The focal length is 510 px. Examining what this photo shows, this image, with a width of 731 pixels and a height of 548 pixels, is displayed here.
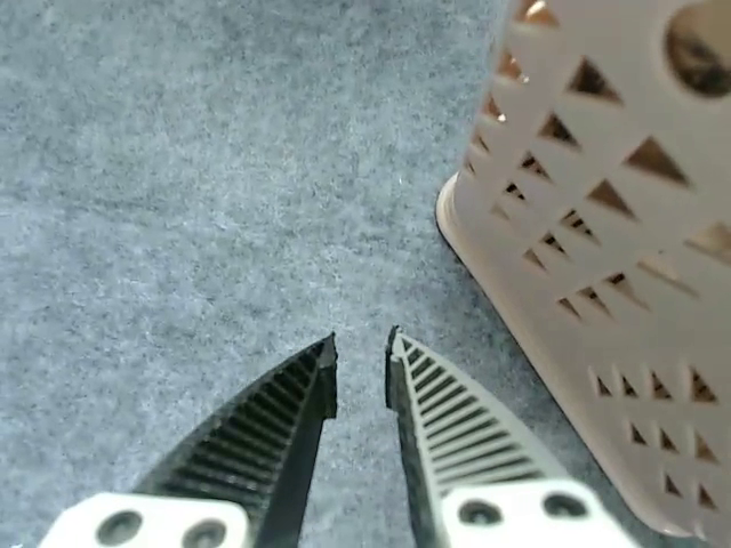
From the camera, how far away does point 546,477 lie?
0.08 meters

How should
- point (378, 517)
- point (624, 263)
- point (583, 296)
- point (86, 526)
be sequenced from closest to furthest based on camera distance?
point (86, 526)
point (624, 263)
point (583, 296)
point (378, 517)

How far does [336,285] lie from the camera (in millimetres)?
187

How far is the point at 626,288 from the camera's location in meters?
0.10

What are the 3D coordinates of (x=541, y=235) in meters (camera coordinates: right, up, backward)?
(0.043, 0.009, -0.125)

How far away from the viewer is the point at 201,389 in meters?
0.18

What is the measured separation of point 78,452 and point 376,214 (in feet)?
0.43

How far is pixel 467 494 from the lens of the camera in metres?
0.08

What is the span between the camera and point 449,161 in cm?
19.6

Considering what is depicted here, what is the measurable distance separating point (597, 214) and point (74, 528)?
3.95 inches

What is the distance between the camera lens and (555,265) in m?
0.13

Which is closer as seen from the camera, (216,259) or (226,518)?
(226,518)

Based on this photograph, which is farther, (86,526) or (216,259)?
(216,259)

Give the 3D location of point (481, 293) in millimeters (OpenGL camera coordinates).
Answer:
(42, -7, -185)

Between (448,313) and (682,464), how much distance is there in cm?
8.1

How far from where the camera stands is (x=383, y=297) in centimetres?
18.5

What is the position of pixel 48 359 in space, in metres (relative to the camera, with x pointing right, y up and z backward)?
(-0.112, -0.030, -0.184)

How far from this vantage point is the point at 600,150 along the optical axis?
0.289ft

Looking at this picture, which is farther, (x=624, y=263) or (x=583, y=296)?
(x=583, y=296)

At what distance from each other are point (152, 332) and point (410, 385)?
4.50 inches

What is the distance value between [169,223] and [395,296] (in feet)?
0.29

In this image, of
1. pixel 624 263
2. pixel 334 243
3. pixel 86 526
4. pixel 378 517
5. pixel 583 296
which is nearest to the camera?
pixel 86 526
